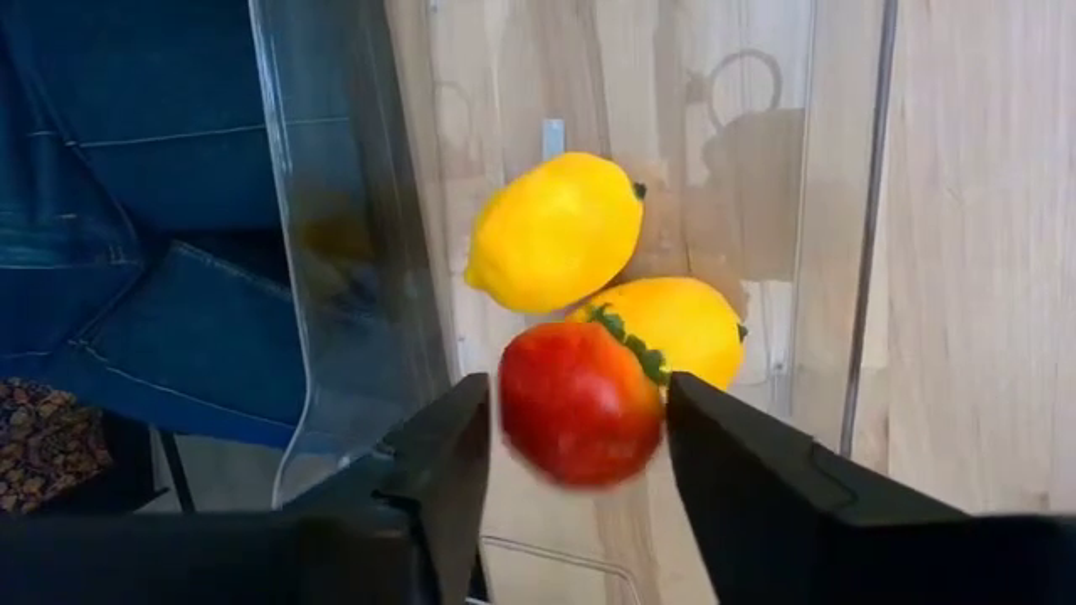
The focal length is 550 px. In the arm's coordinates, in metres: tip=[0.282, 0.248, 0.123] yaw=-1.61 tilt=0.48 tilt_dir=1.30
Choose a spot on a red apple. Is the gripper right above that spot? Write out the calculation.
Red apple: pixel (580, 404)
Going straight down, the gripper lands at: (590, 397)
Error right in the picture ≈ 0.005 m
Error up in the picture ≈ 0.006 m
Picture right, in the arm's axes = (cos(yaw), sin(yaw)) = (cos(-1.61), sin(-1.61)) = (-0.039, -0.999)
Picture up, in the arm's axes = (-sin(yaw), cos(yaw)) = (0.999, -0.039)
Move = error right · picture right + error up · picture up = 0.005 · (-0.039, -0.999) + 0.006 · (0.999, -0.039) = (0.006, -0.005) m
Target = tip + move = (0.282, 0.248) + (0.006, -0.005) = (0.288, 0.243) m
Length of the move = √(0.006² + (-0.005)²) = 0.008 m
Lined up (within 0.02 m)? 0.008 < 0.02, so yes
